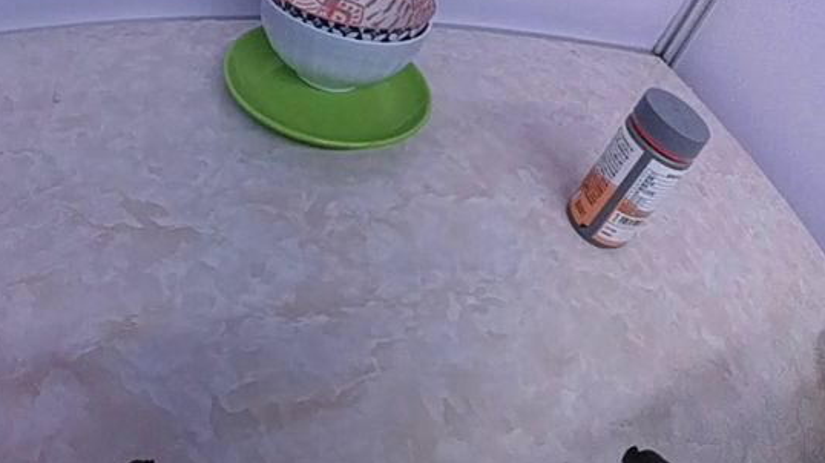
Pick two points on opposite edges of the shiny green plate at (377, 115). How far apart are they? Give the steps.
Real span ≈ 14.2 cm
Edge pixels: (224, 71), (426, 120)
Apparent span = √((426 - 224)² + (120 - 71)²) = 208 px
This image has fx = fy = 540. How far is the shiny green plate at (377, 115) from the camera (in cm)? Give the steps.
Distance = focal length × real span / apparent span = 540 × 14.2 / 208 = 36.9 cm
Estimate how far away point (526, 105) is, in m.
0.458
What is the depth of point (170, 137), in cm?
31.7
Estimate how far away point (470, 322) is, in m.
0.291
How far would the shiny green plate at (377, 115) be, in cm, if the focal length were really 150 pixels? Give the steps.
Distance = focal length × real span / apparent span = 150 × 14.2 / 208 = 10.2 cm
